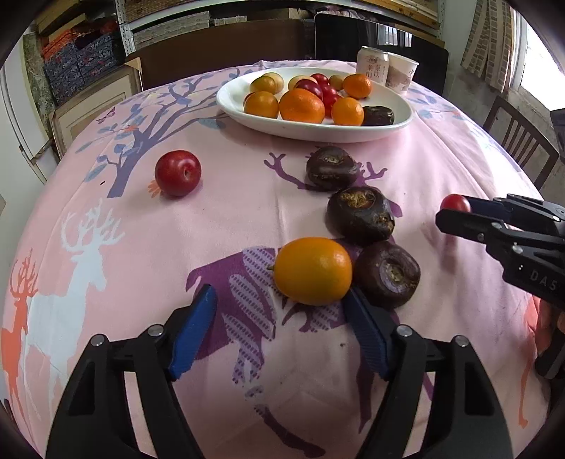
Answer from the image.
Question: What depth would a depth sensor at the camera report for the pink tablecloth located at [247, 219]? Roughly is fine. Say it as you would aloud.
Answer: six inches

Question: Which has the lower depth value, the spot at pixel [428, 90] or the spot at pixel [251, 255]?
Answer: the spot at pixel [251, 255]

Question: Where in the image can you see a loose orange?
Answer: [313, 270]

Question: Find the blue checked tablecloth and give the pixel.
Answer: blue checked tablecloth not visible

